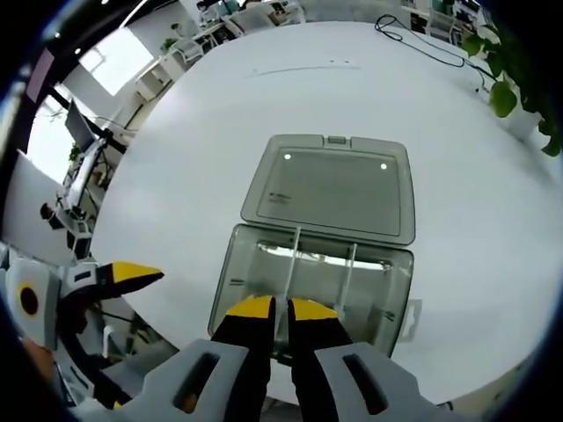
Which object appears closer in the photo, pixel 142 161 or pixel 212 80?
pixel 142 161

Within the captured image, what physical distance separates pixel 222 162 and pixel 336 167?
0.17 metres

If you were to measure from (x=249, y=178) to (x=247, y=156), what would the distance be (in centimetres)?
4.1

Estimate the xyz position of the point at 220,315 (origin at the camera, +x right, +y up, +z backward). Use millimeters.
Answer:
(-57, -93, -148)

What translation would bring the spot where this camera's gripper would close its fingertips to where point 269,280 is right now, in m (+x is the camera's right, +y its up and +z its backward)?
(-0.017, -0.007, -0.060)

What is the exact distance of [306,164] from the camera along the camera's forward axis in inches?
7.66

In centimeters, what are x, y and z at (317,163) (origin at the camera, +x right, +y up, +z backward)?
(3.8, 5.6, -19.3)

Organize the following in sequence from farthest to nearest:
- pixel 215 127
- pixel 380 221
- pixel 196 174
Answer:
1. pixel 215 127
2. pixel 196 174
3. pixel 380 221

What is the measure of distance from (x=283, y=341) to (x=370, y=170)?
0.20 m

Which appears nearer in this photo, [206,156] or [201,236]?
[201,236]

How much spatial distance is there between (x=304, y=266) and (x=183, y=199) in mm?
214

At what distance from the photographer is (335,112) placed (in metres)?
0.24

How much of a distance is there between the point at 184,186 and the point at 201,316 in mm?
203

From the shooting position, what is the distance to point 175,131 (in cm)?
36.3

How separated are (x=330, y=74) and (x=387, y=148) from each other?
0.24 m

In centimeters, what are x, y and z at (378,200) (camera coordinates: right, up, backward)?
(9.1, 1.4, -15.9)

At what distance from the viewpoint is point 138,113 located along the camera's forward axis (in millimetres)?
2937

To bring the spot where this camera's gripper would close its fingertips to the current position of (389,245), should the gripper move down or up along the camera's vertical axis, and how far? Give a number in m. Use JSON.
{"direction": "up", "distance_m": 0.038}

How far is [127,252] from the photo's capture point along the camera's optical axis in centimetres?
27.7

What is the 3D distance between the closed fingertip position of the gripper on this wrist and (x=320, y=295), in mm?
55

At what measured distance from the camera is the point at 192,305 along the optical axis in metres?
0.20

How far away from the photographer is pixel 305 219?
0.17 meters

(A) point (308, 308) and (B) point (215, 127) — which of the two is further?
(B) point (215, 127)

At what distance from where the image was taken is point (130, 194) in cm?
34.0

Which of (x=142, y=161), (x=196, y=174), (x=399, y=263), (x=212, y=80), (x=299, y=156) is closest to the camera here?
(x=399, y=263)

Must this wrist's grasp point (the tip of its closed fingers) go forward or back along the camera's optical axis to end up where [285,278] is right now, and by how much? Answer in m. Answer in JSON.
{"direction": "forward", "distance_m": 0.056}

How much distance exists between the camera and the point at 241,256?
0.584 feet
